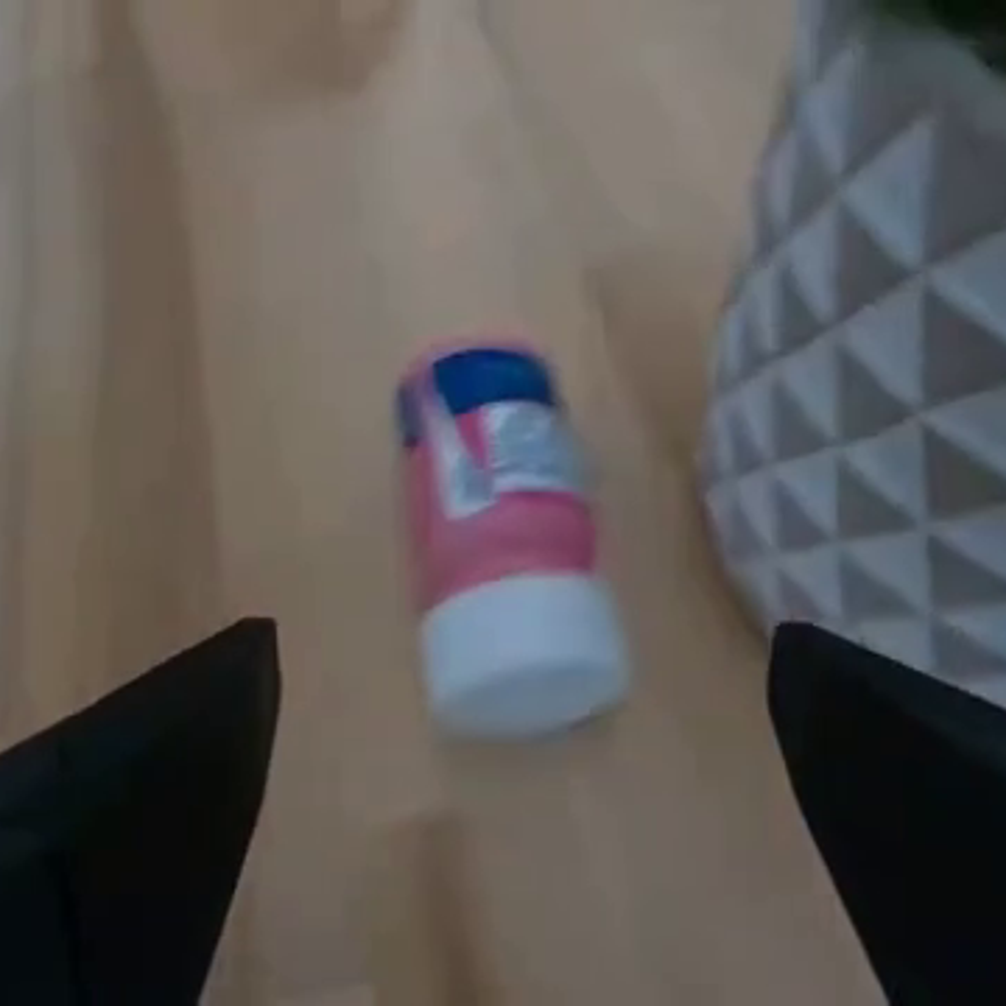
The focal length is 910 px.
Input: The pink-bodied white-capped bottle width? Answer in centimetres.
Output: approximately 3.5 cm
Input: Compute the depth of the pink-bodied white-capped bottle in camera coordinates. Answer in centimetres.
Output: approximately 16.0 cm
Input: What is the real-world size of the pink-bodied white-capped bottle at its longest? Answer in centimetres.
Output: approximately 8.2 cm
